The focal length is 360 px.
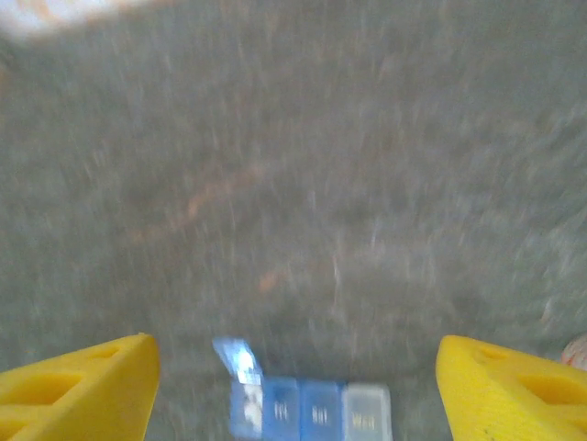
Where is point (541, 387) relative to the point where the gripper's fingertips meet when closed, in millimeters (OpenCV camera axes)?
(48, -2, -23)

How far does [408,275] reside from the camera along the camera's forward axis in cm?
25.5

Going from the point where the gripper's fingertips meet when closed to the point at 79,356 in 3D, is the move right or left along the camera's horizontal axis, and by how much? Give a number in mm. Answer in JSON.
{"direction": "left", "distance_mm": 47}

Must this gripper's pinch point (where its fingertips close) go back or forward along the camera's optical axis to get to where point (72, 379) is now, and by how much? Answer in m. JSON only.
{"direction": "back", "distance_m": 0.025}

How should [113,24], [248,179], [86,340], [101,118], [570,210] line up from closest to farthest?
[570,210], [248,179], [86,340], [101,118], [113,24]

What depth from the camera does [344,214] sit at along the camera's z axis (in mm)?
286

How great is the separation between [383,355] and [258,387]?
9.4 cm

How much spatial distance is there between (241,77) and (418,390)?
32.1 centimetres

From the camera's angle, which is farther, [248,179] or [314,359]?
[248,179]

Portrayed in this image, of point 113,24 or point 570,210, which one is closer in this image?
point 570,210

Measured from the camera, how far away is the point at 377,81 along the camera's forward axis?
0.992 feet

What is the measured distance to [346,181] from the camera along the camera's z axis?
0.959ft

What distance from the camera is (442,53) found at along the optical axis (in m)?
0.284

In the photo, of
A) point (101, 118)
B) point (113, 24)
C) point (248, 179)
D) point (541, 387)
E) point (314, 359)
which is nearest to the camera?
point (541, 387)

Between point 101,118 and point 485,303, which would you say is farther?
point 101,118

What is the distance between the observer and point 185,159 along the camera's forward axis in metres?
0.373

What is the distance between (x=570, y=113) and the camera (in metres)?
0.237

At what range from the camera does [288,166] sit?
0.319m

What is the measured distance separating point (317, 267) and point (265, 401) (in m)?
0.103

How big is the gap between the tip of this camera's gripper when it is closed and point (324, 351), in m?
0.185

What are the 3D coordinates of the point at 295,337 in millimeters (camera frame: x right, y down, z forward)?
(-1, 93, 278)

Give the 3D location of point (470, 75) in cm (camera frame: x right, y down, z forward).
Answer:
(13.2, -10.8, 27.1)

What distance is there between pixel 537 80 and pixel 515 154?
0.188 ft

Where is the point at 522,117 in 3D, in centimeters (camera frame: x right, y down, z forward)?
(15.8, -7.0, 24.9)

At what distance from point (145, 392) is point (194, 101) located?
1.159 ft

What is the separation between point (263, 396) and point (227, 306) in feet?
0.273

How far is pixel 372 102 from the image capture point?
11.79 inches
